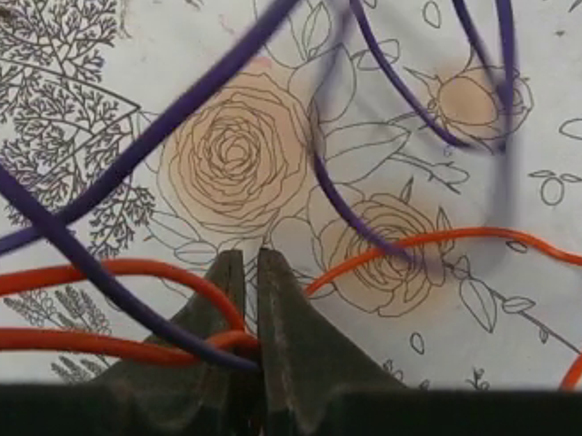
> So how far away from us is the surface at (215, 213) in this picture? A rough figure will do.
17 centimeters
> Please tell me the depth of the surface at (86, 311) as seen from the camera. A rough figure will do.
18 centimeters
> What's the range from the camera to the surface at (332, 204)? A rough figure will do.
16 centimeters
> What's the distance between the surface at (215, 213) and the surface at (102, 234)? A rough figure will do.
3 centimeters
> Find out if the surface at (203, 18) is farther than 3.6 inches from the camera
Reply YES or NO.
YES
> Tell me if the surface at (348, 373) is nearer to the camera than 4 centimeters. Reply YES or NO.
NO
